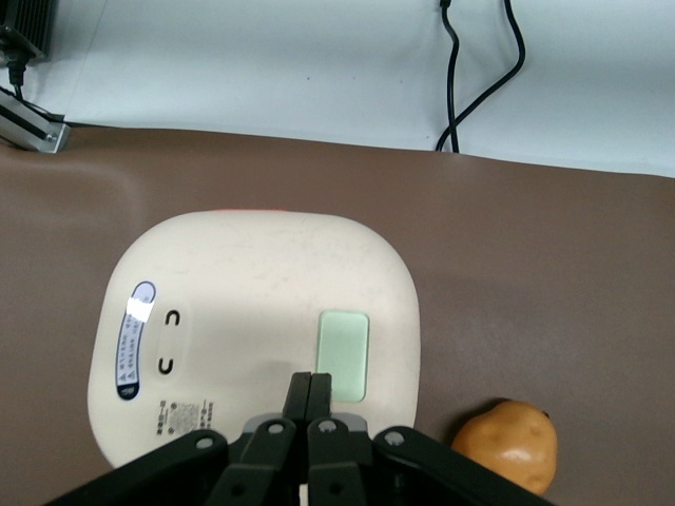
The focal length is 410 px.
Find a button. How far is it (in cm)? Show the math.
Position in the image: (343, 329)
Edges: (318, 354), (367, 357)
Size in the image = sqrt((367 - 318)^2 + (357 - 354)^2) = 49 px
Real size ≈ 2.5 cm
Distance from the camera = focal length * real size / size in the image = 410 * 2.5 / 49 = 20.9 cm
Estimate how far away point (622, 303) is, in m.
0.370
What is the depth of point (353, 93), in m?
0.455
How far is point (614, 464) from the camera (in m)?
0.343
